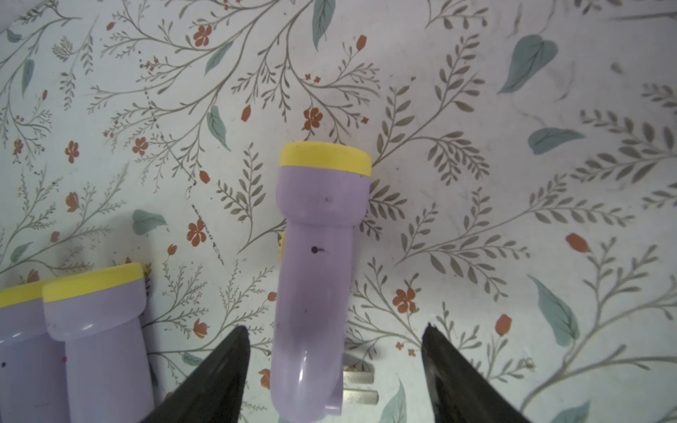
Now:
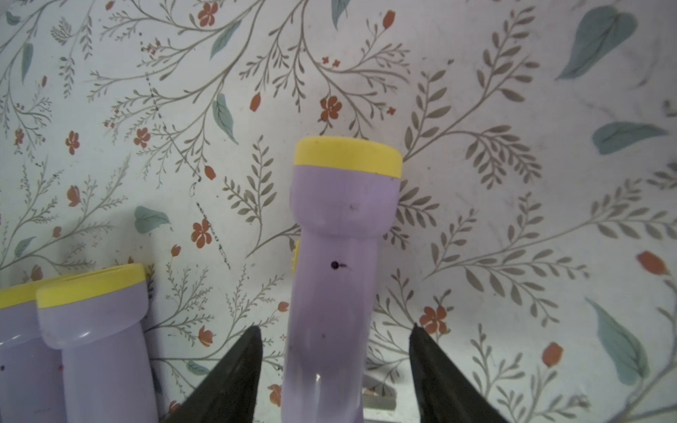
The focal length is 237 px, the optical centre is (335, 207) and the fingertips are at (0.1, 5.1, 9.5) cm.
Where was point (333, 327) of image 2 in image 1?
[313, 303]
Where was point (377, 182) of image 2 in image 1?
[349, 178]
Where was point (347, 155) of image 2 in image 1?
[323, 156]
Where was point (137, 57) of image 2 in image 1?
[136, 73]
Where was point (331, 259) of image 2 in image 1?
[311, 245]
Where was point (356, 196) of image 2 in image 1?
[331, 190]
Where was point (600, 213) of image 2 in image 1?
[536, 203]
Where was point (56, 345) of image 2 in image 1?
[61, 336]
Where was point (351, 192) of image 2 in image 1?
[328, 187]
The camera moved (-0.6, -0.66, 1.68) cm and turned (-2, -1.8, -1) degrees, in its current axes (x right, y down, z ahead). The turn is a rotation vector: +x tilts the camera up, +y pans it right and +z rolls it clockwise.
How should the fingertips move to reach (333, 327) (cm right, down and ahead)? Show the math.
Same point in image 1: (313, 303)
Lens distortion: small
Corrected for the turn = (313, 303) rotated by (2, 1.8, 1) degrees = (319, 293)
Disparity in y = 293 - 327 = -34 px
Pixels from centre = 293 - 207 = 86 px
Depth = (focal length · move down - pixels from centre · move ahead) / disparity = (237 · (-0.66) - 86 · 1.68) / (-34) = (-156.42 - 144.48) / (-34) = -300.9 / (-34) = 8.8 cm
Right of the camera ≈ -0.1 cm
Down from the camera ≈ 4.2 cm
From the fingertips = (right, down, depth) - fingertips = (-0.1, 4.2, 8.8) - (0.1, 5.1, 9.5) = (-0.2, -0.9, -0.7) cm
Between the fingers? maybe
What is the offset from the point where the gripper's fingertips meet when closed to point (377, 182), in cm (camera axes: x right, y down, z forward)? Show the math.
Same point in image 1: (349, 178)
Lens distortion: small
Corrected for the turn = (349, 178) rotated by (2, 1.8, 1) degrees = (357, 170)
Disparity in x = 357 - 377 = -20 px
Pixels from centre = 357 - 335 = 22 px
Depth = (focal length · move right - pixels from centre · move ahead) / disparity = (237 · (-0.6) - 22 · 1.68) / (-20) = (-142.2 - 36.96) / (-20) = -179.16 / (-20) = 9.0 cm
Right of the camera = (x - centre x) · depth / focal length = (377 - 335) · 9.0 / 237 = 1.6 cm
Down from the camera = (y - centre y) · depth / focal length = (182 - 207) · 9.0 / 237 = -0.9 cm
From the fingertips = (right, down, depth) - fingertips = (1.6, -0.9, 9.0) - (0.1, 5.1, 9.5) = (1.5, -6.0, -0.5) cm
Between the fingers? no
